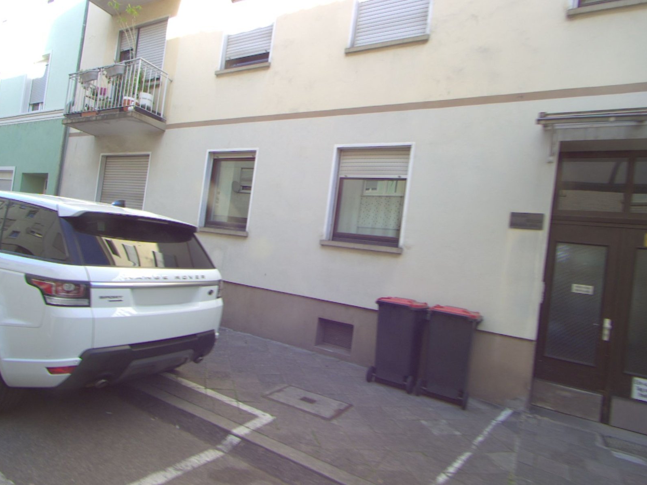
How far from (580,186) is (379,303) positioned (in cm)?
478

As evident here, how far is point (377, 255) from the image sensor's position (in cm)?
579

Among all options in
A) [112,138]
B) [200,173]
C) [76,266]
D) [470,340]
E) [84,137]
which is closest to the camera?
[76,266]

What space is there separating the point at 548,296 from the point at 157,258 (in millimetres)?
4614

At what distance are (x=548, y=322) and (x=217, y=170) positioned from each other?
6087mm

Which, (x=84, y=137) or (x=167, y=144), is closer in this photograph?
(x=167, y=144)

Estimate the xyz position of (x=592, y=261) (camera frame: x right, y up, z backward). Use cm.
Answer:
(324, -22, -496)

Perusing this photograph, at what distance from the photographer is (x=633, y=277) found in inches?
186

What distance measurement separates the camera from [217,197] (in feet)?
26.4

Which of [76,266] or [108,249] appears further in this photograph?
[108,249]

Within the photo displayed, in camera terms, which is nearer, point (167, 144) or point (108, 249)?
point (108, 249)

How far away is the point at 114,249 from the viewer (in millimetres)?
3055

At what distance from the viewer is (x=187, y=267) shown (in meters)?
3.52

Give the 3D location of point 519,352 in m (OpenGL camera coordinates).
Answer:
(2.34, -1.26, -4.84)

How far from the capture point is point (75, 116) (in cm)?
871

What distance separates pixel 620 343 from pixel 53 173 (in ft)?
40.3

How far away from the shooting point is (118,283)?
9.48 feet

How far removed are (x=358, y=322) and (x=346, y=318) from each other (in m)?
0.20

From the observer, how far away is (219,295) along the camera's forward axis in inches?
152

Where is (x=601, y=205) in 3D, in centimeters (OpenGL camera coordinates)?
(597, 77, -886)

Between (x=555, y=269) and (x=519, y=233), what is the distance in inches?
26.7

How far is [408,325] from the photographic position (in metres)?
4.80

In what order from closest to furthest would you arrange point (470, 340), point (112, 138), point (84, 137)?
1. point (470, 340)
2. point (112, 138)
3. point (84, 137)
